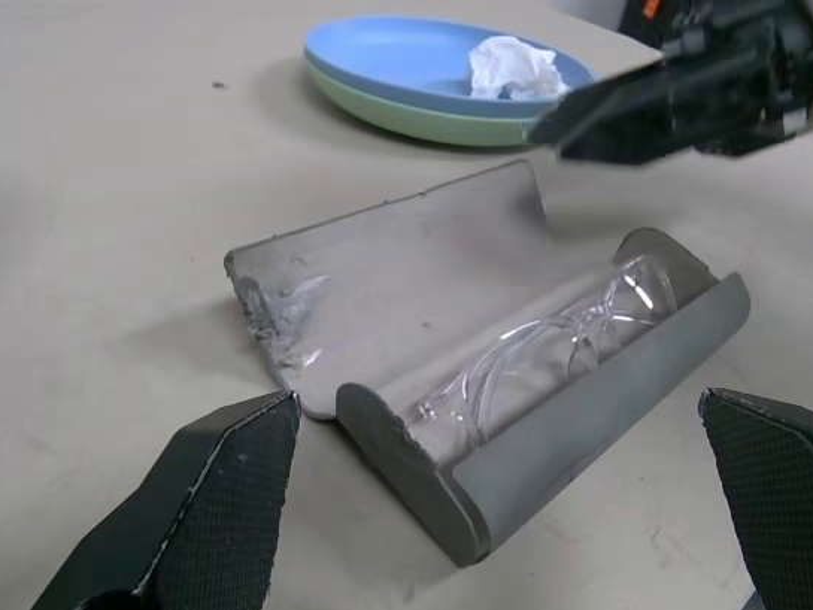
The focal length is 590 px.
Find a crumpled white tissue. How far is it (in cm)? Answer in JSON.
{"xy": [513, 67], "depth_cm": 36.6}
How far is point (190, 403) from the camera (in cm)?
17.4
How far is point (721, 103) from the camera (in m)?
0.227
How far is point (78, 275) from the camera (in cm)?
21.1
